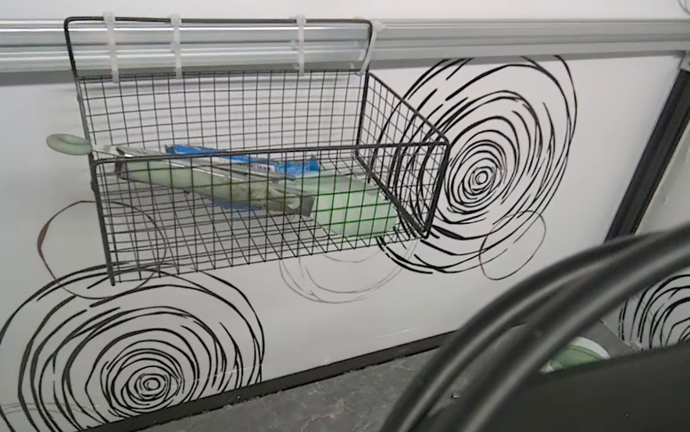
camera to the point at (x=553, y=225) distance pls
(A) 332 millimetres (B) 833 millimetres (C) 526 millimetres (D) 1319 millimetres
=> (B) 833 millimetres
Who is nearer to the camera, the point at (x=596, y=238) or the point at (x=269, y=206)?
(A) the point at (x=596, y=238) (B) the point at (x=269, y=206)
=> (B) the point at (x=269, y=206)
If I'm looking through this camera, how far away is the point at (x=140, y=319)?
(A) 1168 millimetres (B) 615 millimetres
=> (B) 615 millimetres
